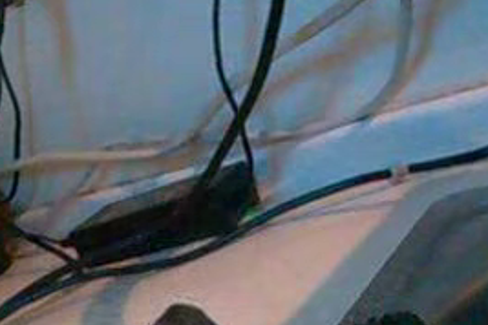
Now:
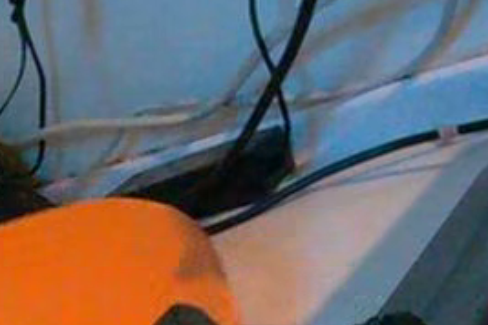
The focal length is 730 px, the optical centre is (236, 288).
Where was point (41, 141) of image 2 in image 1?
[15, 172]
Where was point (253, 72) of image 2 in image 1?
[218, 111]
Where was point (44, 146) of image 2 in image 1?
[18, 177]
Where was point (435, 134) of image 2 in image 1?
[388, 172]
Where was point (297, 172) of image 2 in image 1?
[260, 206]
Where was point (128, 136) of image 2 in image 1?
[101, 168]
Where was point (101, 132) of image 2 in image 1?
[74, 164]
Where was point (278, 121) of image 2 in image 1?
[242, 157]
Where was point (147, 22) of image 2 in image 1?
[118, 62]
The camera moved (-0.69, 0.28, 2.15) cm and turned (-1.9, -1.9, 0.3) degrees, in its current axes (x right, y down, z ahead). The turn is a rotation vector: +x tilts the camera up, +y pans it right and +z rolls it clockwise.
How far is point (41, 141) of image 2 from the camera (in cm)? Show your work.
In image 1: (15, 172)
Lens distortion: small
With the camera's turn undone = (15, 172) rotated by (1.9, 1.9, -0.3) degrees = (39, 149)
Parallax in y = 149 - 141 = 8 px, too small to triangulate
Depth by eye: about 61.2 cm
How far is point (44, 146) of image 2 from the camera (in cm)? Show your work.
In image 1: (18, 177)
Lens distortion: small
With the camera's turn undone = (18, 177) rotated by (1.9, 1.9, -0.3) degrees = (42, 154)
Parallax in y = 154 - 146 = 8 px, too small to triangulate
Depth by eye: about 61.5 cm
